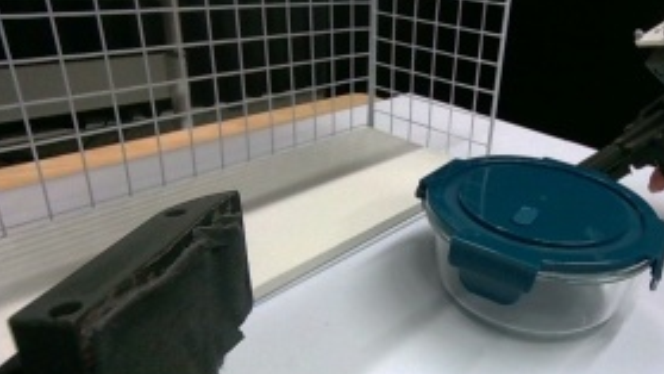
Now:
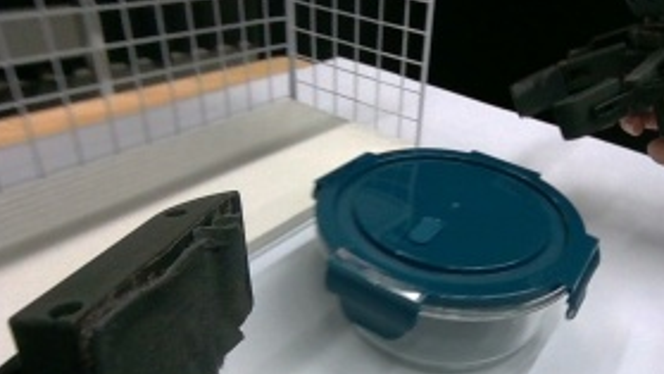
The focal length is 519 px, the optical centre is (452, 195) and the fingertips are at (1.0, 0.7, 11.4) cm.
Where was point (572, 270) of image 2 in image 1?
[652, 246]
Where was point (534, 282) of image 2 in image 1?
[622, 254]
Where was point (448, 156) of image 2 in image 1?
[529, 161]
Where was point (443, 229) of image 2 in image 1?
[539, 215]
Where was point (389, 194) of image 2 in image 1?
[486, 189]
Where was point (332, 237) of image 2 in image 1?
[447, 220]
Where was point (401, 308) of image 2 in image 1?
[518, 273]
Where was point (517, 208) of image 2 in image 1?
[597, 201]
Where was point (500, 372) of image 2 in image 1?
[589, 343]
